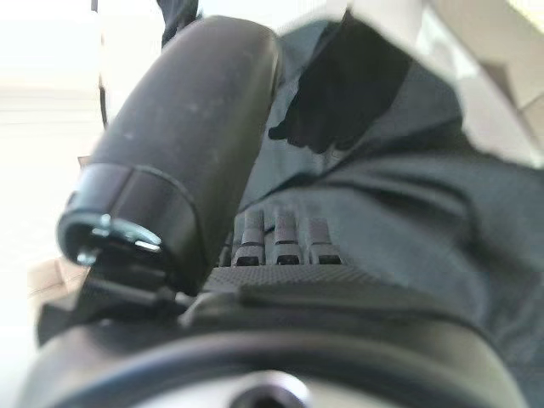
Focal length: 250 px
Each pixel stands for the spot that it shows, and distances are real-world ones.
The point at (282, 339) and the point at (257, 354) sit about 0.005 m from each other.
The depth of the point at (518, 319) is 0.195 m.
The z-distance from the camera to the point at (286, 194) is 0.283 m.
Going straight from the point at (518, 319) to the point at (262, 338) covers 0.259 m.
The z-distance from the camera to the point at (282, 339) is 0.050 m.
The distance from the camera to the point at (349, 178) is 0.263 m.
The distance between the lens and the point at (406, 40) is 0.328 m.
